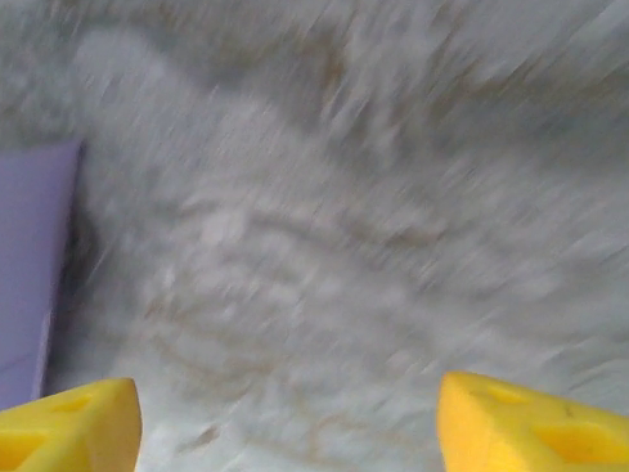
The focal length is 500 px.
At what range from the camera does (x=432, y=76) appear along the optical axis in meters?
0.194

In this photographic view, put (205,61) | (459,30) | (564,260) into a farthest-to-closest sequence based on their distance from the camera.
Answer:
(205,61)
(459,30)
(564,260)

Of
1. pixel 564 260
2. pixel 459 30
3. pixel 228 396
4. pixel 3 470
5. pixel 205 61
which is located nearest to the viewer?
pixel 3 470

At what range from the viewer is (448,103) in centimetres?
19.1

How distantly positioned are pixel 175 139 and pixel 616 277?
0.189 metres

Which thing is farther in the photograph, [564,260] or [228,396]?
[228,396]

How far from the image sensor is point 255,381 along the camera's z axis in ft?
0.684

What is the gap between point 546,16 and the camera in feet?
0.594

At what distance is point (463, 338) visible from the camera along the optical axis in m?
0.180

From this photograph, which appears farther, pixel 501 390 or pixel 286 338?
pixel 286 338

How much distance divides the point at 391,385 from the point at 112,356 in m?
0.135

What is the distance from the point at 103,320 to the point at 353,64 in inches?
6.65

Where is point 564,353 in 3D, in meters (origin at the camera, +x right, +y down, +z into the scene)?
(0.080, 0.038, 0.168)

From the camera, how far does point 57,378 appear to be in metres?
0.251

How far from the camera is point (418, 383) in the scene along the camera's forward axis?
184mm

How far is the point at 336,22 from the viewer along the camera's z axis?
0.213 m

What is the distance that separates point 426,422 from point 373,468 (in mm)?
26

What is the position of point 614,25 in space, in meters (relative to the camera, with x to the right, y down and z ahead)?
(0.102, -0.072, 0.172)

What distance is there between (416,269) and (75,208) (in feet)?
0.596

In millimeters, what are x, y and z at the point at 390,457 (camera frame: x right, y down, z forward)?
(27, 79, 185)

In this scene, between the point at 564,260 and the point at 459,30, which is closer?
the point at 564,260

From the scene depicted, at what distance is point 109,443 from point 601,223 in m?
0.158

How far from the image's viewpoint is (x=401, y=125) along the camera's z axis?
0.197m
